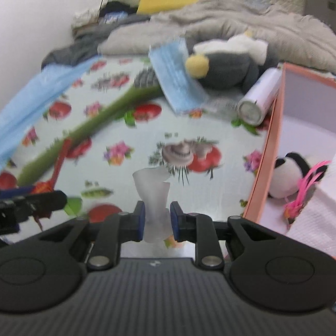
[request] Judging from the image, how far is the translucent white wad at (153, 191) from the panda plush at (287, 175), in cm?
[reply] It comes to 17.8 centimetres.
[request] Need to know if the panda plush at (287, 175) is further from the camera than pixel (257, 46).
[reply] No.
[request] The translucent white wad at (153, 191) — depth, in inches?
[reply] Maybe 6.2 inches.
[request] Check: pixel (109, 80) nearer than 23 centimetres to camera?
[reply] No.
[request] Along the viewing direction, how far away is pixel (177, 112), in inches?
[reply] Depth: 15.5 inches.
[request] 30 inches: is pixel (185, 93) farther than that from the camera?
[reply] No.
